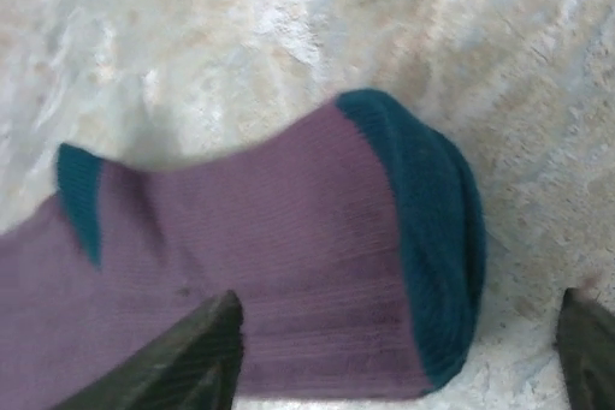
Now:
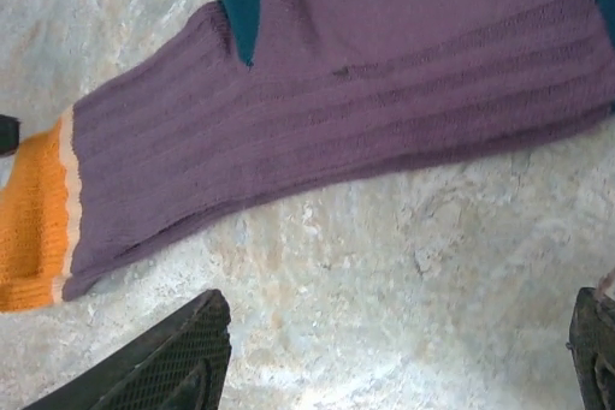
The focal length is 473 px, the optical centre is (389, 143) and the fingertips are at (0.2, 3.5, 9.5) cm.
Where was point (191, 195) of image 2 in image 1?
[56, 395]
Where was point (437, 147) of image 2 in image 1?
[271, 392]
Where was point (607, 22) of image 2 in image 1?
[409, 300]
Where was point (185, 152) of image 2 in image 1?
[49, 346]
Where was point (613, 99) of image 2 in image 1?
[418, 386]
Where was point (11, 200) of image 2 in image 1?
out of view
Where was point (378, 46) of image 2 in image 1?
[219, 265]
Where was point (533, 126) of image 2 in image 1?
[354, 394]
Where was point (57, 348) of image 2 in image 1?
out of view
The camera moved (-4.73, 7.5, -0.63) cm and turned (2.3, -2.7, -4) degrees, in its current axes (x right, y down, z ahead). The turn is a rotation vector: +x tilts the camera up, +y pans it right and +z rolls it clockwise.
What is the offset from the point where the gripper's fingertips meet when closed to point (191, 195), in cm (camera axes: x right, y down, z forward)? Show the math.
Match in image 1: (56, 395)
Lens distortion: small
With the camera's turn undone = (56, 395) rotated by (-2.3, 2.7, 4) degrees = (65, 388)
Shift in y = 388 − 195 = 193 px
Pixels from centre = 388 − 143 = 245 px
Depth = (focal length × move down − pixels from centre × move ahead) / shift = (473 × 7.5 − 245 × (-0.63)) / 193 = (3547.5 − (-154.35)) / 193 = 3701.85 / 193 = 19.2 cm
Right of the camera = (x − centre x) × depth / focal length = (191 − 389) × 19.2 / 473 = -8.0 cm
Down from the camera = (y − centre y) × depth / focal length = (195 − 143) × 19.2 / 473 = 2.1 cm
Offset = (right, down, depth) − fingertips = (-8.0, 2.1, 19.2) − (0.2, 3.5, 9.5) = (-8.2, -1.4, 9.7) cm
Between the fingers? no
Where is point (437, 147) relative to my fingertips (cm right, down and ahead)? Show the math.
Match in image 1: (271, 392)
Lens distortion: small
With the camera's turn undone = (271, 392) rotated by (-2.3, 2.7, 4) degrees = (274, 405)
Shift in y = 405 − 147 = 258 px
Pixels from centre = 405 − 143 = 262 px
Depth = (focal length × move down − pixels from centre × move ahead) / shift = (473 × 7.5 − 262 × (-0.63)) / 258 = (3547.5 − (-165.06)) / 258 = 3712.56 / 258 = 14.4 cm
Right of the camera = (x − centre x) × depth / focal length = (437 − 389) × 14.4 / 473 = 1.5 cm
Down from the camera = (y − centre y) × depth / focal length = (147 − 143) × 14.4 / 473 = 0.1 cm
Offset = (right, down, depth) − fingertips = (1.5, 0.1, 14.4) − (0.2, 3.5, 9.5) = (1.3, -3.4, 4.9) cm
Between the fingers? no
